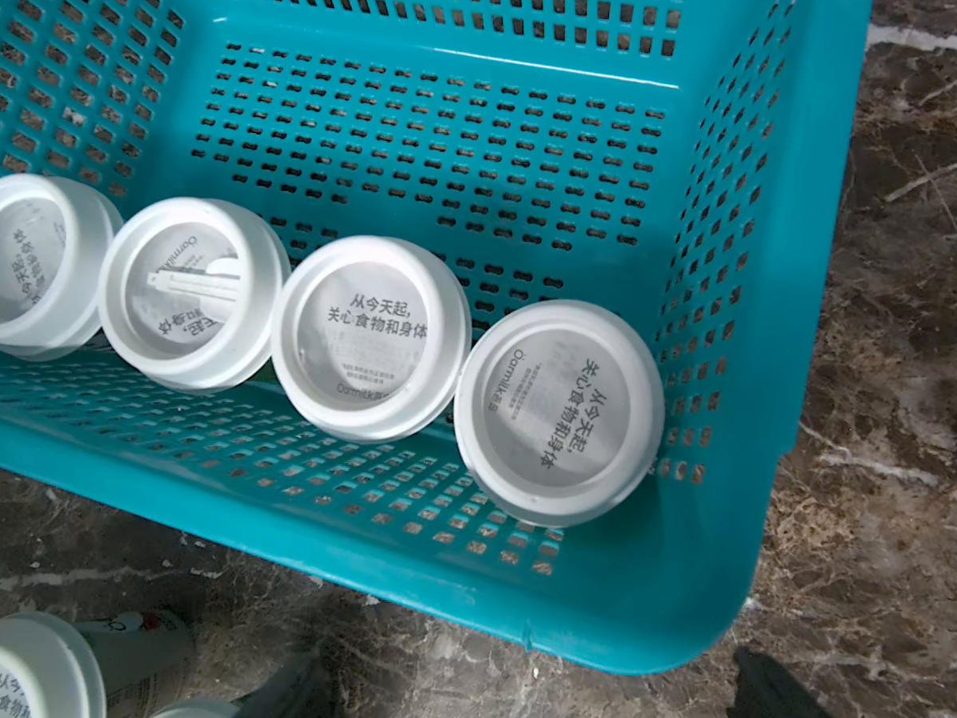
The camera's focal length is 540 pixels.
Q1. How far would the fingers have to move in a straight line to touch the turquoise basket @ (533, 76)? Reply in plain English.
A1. Roughly 26.7 centimeters.

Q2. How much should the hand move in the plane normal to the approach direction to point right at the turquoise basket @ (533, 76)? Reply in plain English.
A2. It's 0.3 centimeters right and 8.9 centimeters up in the gripper's frame.

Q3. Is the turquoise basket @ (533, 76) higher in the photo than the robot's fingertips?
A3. Yes.

